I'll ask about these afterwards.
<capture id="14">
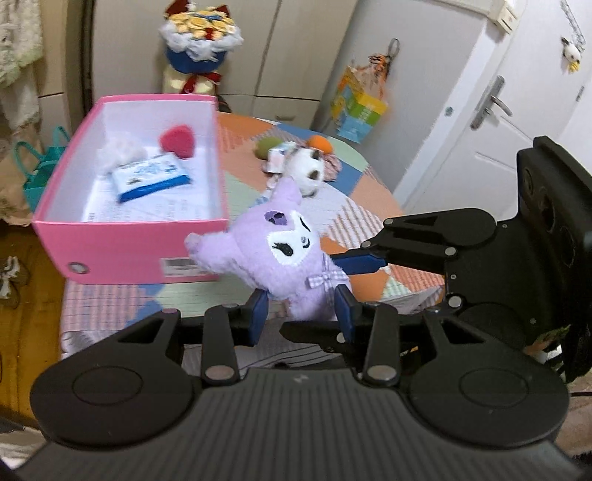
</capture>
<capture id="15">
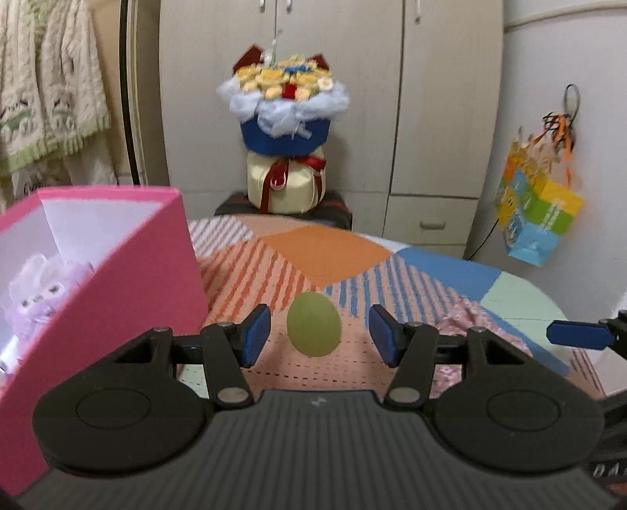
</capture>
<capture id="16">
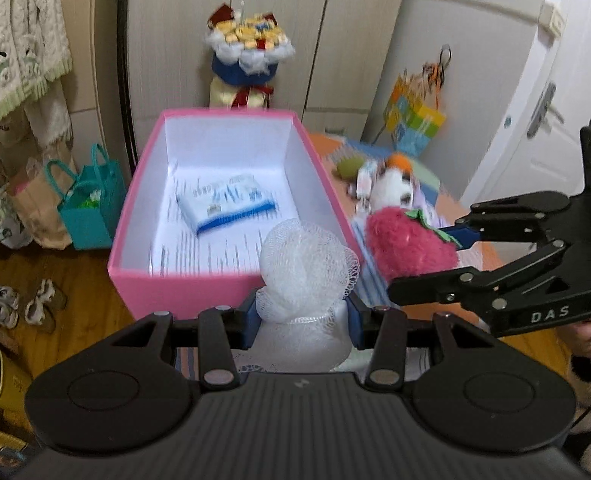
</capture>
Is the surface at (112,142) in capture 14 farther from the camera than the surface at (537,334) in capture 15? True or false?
True
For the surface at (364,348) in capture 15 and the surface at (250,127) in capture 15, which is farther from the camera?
The surface at (250,127) in capture 15
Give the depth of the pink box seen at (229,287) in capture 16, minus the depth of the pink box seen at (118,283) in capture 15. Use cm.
9.3 centimetres
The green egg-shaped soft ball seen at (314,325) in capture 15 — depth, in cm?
Approx. 19.3 centimetres
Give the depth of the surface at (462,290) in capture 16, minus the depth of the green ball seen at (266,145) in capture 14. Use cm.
-37.5 centimetres
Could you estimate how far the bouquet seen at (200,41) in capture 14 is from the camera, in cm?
Approx. 61.1 centimetres
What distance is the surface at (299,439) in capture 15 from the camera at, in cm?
Approx. 4.6 centimetres
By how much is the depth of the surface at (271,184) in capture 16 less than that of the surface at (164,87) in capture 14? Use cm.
33.9 centimetres
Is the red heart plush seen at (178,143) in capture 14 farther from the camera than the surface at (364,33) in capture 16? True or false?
False
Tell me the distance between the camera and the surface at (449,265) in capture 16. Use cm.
Approx. 15.0 centimetres
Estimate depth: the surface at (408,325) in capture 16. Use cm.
Approx. 9.3 centimetres
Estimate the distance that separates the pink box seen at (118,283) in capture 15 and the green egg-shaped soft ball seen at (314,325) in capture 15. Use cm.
Approx. 12.7 centimetres
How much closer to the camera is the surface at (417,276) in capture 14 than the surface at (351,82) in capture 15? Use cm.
29.1 centimetres
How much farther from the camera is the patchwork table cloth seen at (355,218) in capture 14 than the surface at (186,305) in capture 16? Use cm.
26.3 centimetres
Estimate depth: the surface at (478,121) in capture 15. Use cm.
Approx. 76.4 centimetres
